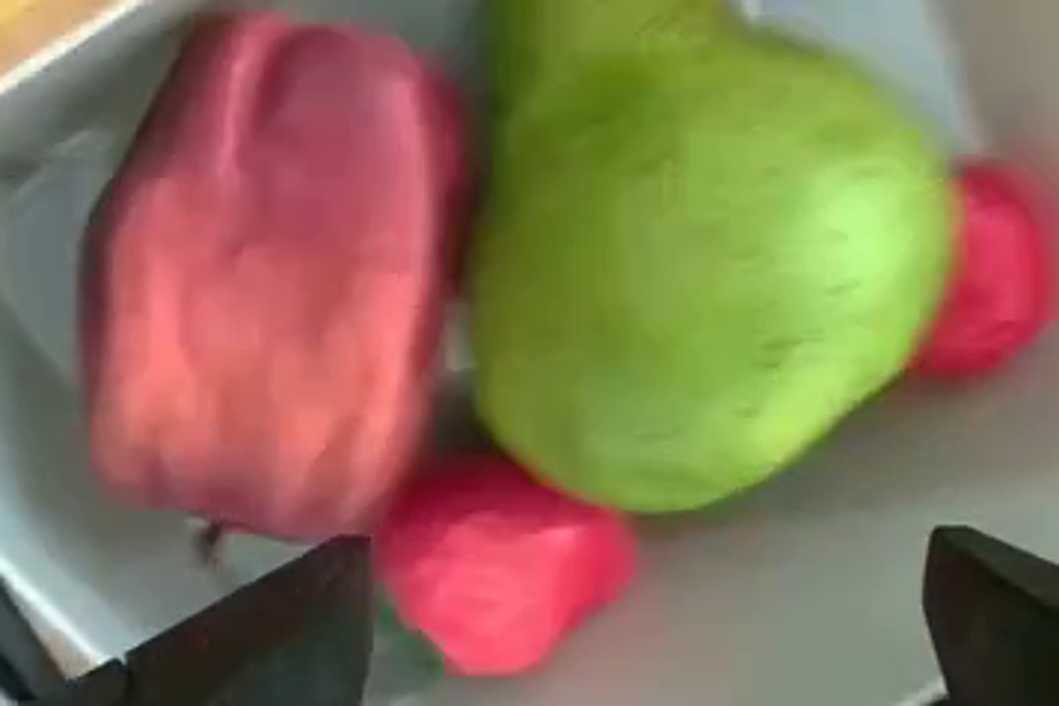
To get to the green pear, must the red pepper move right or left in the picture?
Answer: right
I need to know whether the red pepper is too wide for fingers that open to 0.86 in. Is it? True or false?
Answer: true
